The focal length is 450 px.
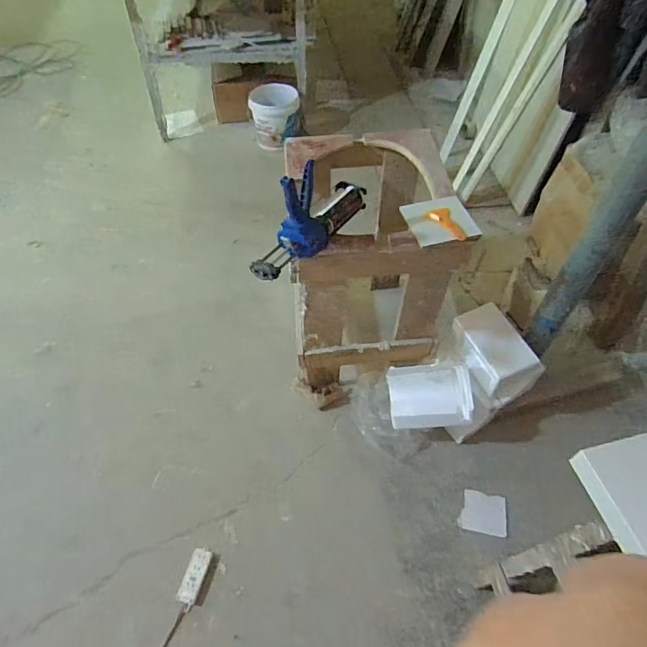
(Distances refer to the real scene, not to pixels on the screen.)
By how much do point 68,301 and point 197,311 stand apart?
529 millimetres

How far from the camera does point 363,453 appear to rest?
143.1cm

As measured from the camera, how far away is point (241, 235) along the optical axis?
2.01 metres

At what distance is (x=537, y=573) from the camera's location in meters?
0.85

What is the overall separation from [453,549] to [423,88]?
7.412 feet

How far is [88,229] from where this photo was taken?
6.781 ft

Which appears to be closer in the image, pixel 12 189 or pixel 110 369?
pixel 110 369

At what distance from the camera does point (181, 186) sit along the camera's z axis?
2.27 meters

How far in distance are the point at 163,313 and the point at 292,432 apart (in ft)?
2.46

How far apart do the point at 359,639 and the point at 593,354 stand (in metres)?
1.14

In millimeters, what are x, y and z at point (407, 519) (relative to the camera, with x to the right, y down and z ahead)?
(244, 571, 1322)

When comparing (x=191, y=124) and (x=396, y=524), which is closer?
(x=396, y=524)

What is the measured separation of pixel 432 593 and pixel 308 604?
0.34 m

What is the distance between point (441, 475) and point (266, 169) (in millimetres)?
1611

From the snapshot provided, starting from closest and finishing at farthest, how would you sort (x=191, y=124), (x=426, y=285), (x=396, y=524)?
(x=426, y=285) → (x=396, y=524) → (x=191, y=124)

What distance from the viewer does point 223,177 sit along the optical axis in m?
2.27

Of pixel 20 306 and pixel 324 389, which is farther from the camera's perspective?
pixel 20 306

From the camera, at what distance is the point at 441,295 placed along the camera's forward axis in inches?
46.92

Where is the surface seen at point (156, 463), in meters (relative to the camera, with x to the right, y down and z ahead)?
(-0.524, 0.441, 1.421)

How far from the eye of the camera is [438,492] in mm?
1345

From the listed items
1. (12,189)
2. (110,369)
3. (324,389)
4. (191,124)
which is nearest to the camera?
(324,389)

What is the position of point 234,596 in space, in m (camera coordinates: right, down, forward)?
(-0.236, 0.726, 1.201)

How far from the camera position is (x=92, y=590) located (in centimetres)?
117.1
